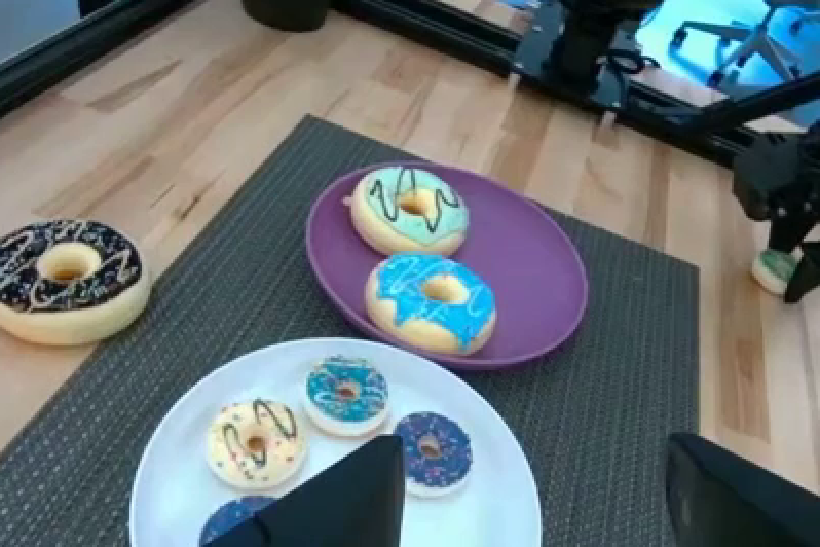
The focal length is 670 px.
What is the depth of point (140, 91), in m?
0.52
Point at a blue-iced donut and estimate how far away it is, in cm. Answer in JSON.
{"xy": [436, 441], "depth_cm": 36.5}
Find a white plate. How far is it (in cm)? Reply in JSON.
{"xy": [471, 531], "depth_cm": 35.1}
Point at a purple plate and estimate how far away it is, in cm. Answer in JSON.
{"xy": [518, 251], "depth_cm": 51.1}
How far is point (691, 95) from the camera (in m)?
0.76
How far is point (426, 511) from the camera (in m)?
0.35
